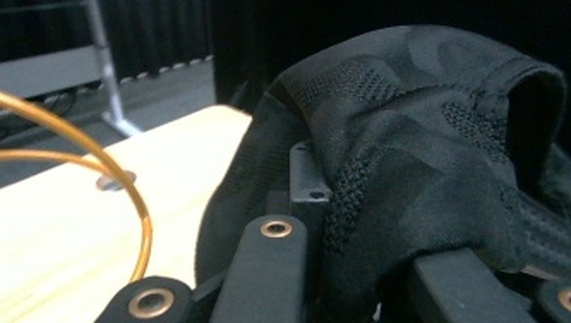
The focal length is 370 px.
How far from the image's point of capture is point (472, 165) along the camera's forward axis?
0.247ft

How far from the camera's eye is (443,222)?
70 millimetres

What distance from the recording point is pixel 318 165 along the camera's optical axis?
9.2 centimetres

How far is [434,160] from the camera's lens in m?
0.075

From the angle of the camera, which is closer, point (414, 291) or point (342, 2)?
point (414, 291)

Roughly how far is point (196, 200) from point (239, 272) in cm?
41.2

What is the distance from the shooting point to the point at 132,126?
179.6 centimetres

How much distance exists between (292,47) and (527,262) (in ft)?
4.980

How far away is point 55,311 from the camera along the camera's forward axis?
32.6cm

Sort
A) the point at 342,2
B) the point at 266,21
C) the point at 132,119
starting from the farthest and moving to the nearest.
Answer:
the point at 132,119 > the point at 266,21 > the point at 342,2

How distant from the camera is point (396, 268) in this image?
7.0 centimetres

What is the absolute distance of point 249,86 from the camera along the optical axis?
1.584 metres

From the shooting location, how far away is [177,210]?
0.443 meters

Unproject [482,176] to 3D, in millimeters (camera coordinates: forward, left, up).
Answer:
(75, -41, -3)

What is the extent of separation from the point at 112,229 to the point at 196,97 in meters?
1.876

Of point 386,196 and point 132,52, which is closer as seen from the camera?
point 386,196

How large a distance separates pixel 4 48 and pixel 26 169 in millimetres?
655

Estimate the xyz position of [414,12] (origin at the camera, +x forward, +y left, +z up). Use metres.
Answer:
(1.093, -0.384, 0.442)

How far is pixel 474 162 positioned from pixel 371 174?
2.1 cm

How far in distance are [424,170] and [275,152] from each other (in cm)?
5.3

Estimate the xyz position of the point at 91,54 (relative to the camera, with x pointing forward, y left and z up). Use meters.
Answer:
(1.661, 0.860, 0.477)

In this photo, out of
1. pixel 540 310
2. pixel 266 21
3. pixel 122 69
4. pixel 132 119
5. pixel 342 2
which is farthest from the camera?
pixel 122 69

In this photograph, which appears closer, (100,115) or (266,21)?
(266,21)
